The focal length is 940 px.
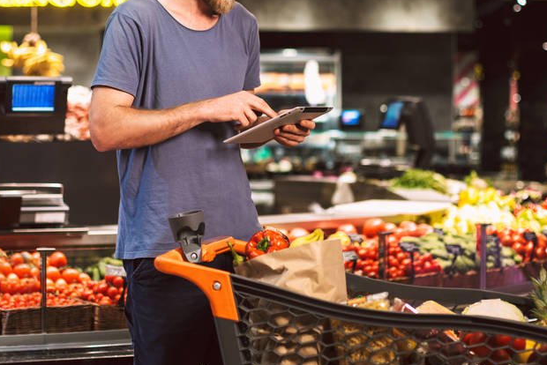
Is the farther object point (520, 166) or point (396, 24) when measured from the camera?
point (520, 166)

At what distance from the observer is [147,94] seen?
2.10 m

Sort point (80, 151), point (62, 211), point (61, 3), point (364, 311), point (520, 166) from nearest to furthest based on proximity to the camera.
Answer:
point (364, 311) < point (62, 211) < point (80, 151) < point (61, 3) < point (520, 166)

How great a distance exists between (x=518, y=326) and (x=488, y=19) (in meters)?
22.4

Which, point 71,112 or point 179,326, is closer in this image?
point 179,326

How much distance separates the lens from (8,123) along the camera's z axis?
13.4 feet

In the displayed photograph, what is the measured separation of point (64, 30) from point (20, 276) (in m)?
10.6

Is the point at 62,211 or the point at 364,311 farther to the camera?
the point at 62,211

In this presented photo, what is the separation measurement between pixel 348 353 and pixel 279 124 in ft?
1.68

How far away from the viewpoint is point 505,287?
4.50m

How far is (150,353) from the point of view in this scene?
2044mm

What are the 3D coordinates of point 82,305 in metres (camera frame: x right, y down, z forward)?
(-0.69, 0.44, 3.44)

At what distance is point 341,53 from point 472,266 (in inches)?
424

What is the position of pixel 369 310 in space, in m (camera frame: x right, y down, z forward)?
(0.17, 0.22, 1.63)

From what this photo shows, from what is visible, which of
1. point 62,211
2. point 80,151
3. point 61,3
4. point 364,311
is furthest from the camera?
point 61,3

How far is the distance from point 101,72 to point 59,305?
5.29 feet

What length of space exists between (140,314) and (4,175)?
3.74 metres

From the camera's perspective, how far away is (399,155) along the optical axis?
432 inches

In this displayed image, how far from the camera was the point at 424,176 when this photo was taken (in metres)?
7.86

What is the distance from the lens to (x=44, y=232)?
3864mm

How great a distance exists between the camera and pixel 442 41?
48.8ft

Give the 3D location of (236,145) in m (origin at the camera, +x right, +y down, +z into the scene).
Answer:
(-0.08, -0.09, 2.13)

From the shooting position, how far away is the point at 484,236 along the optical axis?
4.34 meters
